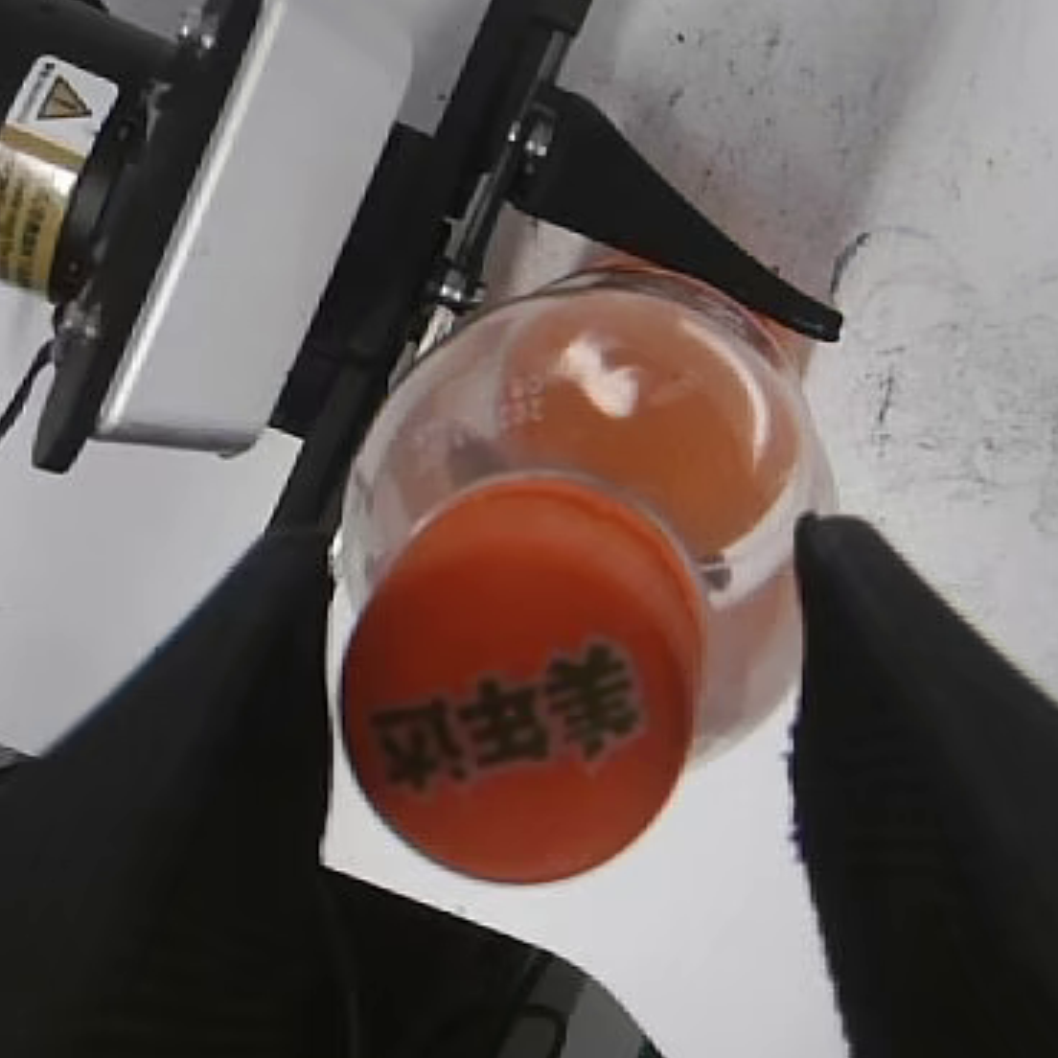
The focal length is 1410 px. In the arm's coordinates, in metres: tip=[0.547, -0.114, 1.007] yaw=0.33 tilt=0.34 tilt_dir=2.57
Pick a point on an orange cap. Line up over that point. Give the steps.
Orange cap: pixel (518, 679)
Going straight down, the gripper lands at: (562, 635)
Gap right in the image ≈ -0.001 m
Gap up in the image ≈ 0.000 m
Image right, in the arm's axes = (cos(yaw), sin(yaw)) = (cos(0.33), sin(0.33)) = (0.946, 0.324)
Image up, in the arm's axes = (-sin(yaw), cos(yaw)) = (-0.324, 0.946)
Move = gap right × image right + gap up × image up = -0.001 × (0.946, 0.324) + 0.000 × (-0.324, 0.946) = (-0.001, 0.000) m
Target = tip + move = (0.547, -0.114) + (-0.001, 0.000) = (0.546, -0.114) m
Length of the move = √((-0.001)² + 0.000²) = 0.001 m
Lined up before moving (within 0.02 m)? 0.001 < 0.02, so yes
